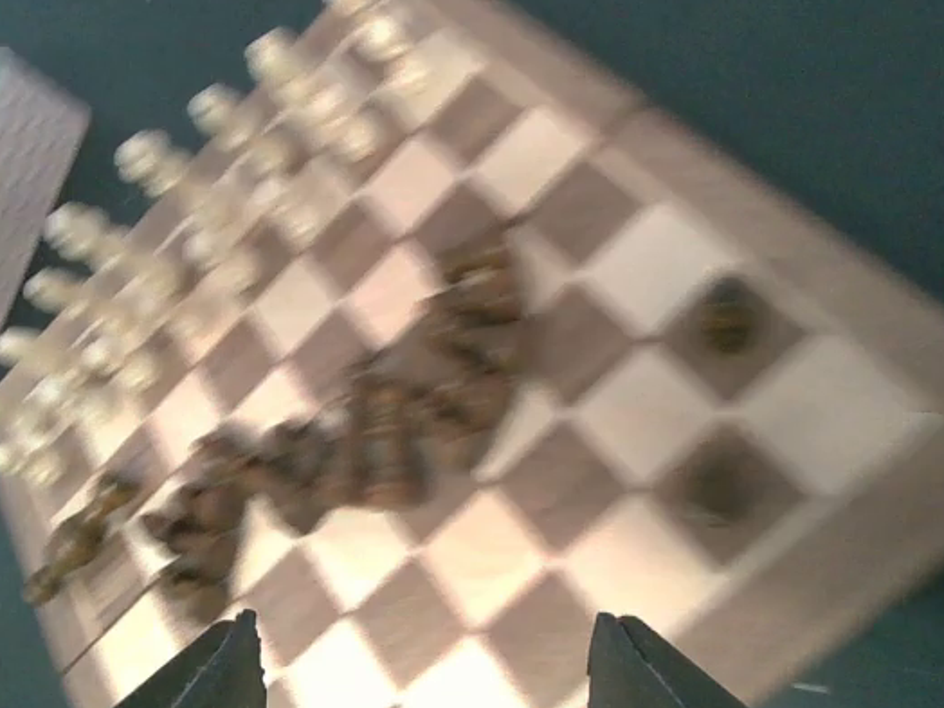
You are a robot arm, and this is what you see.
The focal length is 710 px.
Are the gripper fingertips closer than 10 inches to the dark pawn near column 395, row 487?
Yes.

